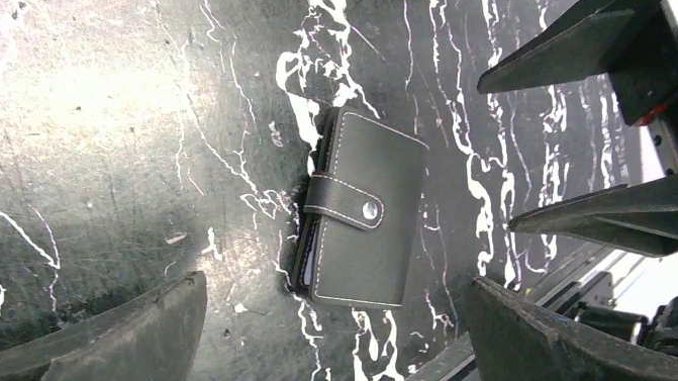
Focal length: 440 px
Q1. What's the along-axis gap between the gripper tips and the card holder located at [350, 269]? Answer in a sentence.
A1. Looking down the gripper's axis, the fingertips are behind the card holder located at [350, 269] by 54 millimeters.

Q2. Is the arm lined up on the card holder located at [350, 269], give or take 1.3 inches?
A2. No

